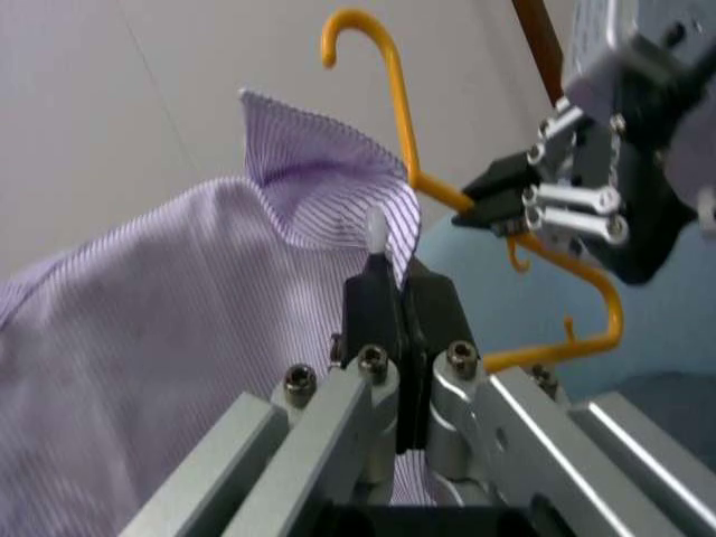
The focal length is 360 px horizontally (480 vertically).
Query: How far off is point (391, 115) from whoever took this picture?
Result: 82.2 cm
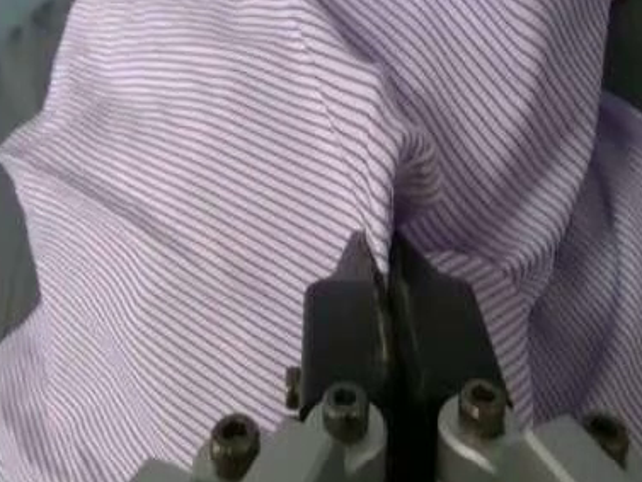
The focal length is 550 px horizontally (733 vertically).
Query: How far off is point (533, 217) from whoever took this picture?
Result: 17.3 cm
